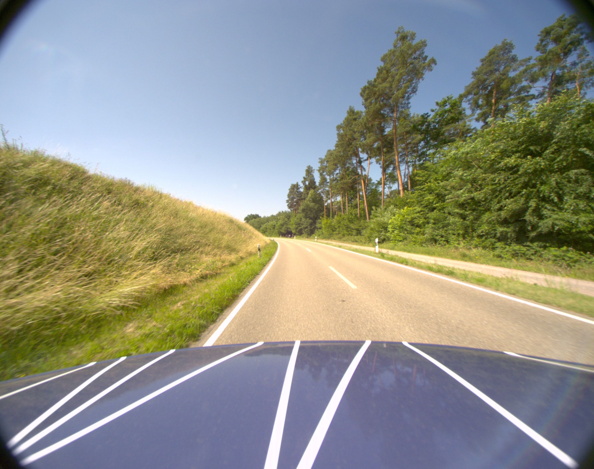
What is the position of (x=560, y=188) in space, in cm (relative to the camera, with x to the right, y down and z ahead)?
(1345, -250, 1070)

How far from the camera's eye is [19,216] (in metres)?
5.01

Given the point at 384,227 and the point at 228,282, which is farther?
the point at 384,227

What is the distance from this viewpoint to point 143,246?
6142 millimetres

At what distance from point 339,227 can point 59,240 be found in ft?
183

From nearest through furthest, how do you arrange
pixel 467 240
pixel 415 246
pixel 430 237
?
pixel 467 240 → pixel 430 237 → pixel 415 246

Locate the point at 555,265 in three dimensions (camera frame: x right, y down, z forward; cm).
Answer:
(1153, 130, 935)

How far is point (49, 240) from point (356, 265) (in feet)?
34.6

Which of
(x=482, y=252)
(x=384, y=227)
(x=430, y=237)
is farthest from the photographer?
(x=384, y=227)

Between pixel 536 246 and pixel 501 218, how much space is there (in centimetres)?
210

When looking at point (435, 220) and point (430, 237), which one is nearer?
point (430, 237)

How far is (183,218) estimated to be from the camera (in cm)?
1408

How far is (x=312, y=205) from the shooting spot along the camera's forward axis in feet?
232

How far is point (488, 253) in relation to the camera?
1314 cm

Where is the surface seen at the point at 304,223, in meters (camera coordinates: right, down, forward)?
(2.15, -4.61, 73.61)

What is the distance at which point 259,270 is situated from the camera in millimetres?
9517

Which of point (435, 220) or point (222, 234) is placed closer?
point (222, 234)

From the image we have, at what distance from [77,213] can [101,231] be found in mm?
805

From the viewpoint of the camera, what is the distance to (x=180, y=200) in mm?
19096

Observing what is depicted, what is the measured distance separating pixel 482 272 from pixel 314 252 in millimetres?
11602

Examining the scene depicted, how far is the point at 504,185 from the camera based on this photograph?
41.8ft

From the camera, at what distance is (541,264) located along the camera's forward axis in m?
10.4

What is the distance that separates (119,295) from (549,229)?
57.2 ft
